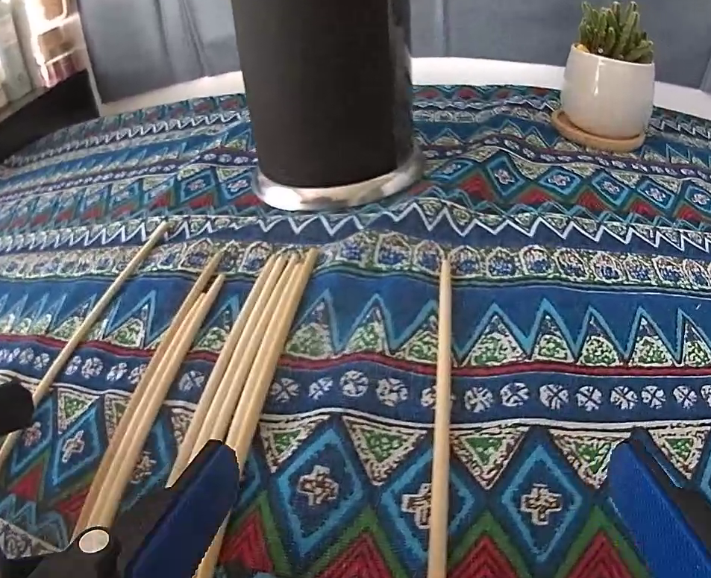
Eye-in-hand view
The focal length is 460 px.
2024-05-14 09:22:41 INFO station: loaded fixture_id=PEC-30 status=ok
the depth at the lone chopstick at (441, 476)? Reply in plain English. Looks like 5 inches.
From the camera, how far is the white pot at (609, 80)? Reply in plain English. The camera is 11 inches from the white pot at (609, 80).
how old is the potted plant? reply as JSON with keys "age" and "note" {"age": null, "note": "can't tell the plant's age from a photo"}
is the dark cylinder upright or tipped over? It's standing upright.
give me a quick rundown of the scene A table covered with a blue patterned cloth has several thin wooden sticks laid out on it, some grouped and some apart. Behind them are a black cylinder with a shiny base and a small green plant in a white pot. Blue-tipped gripper jaws show at the bottom edge.
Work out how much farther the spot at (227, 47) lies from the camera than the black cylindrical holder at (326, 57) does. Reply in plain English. The gap is 14 inches.
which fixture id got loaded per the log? PEC-30
